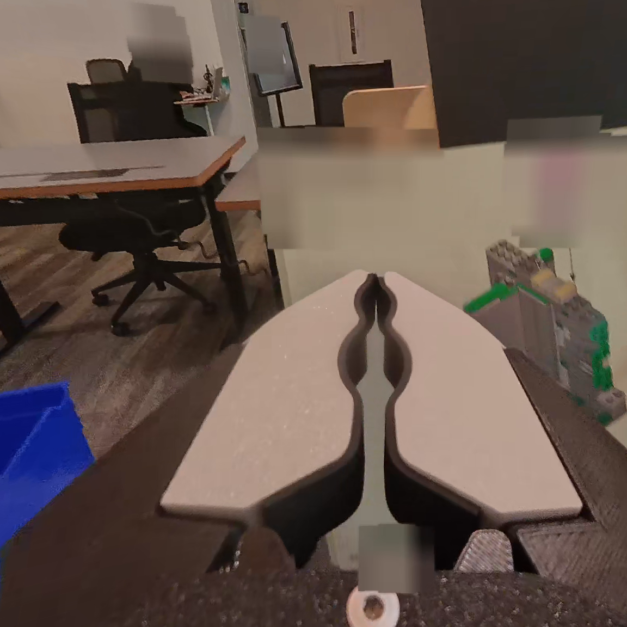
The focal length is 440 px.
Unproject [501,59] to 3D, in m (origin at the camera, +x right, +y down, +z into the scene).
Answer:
(0.084, -0.111, 0.178)

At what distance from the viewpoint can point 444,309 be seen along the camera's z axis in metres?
0.103

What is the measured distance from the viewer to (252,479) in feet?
0.228

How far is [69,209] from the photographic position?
5.328 feet

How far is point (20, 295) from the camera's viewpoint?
2680 millimetres

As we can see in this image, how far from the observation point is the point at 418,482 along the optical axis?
66 millimetres

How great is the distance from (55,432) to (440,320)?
422 mm

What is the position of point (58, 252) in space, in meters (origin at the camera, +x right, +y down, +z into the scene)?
(-1.626, -0.415, 3.225)

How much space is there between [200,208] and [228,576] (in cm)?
198.2

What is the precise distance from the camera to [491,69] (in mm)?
178

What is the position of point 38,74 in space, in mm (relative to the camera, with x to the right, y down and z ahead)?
(-2339, -2124, 4292)

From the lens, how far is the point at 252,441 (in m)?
0.076

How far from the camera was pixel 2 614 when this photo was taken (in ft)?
0.192

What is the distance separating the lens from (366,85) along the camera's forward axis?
2.247 meters
